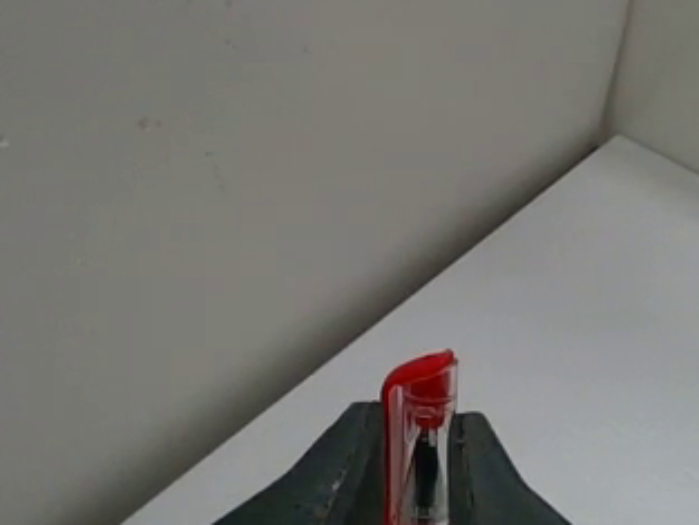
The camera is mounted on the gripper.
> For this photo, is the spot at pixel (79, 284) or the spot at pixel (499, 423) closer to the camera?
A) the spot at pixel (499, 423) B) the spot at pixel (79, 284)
B) the spot at pixel (79, 284)
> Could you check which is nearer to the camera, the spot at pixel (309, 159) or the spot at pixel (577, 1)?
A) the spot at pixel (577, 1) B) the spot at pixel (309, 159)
B) the spot at pixel (309, 159)
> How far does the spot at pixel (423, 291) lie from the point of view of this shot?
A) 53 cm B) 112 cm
A) 53 cm
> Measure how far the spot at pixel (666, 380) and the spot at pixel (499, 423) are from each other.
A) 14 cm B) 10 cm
B) 10 cm
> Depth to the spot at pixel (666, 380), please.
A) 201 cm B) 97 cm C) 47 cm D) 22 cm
C) 47 cm
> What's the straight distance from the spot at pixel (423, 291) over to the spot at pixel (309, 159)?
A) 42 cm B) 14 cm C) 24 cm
B) 14 cm
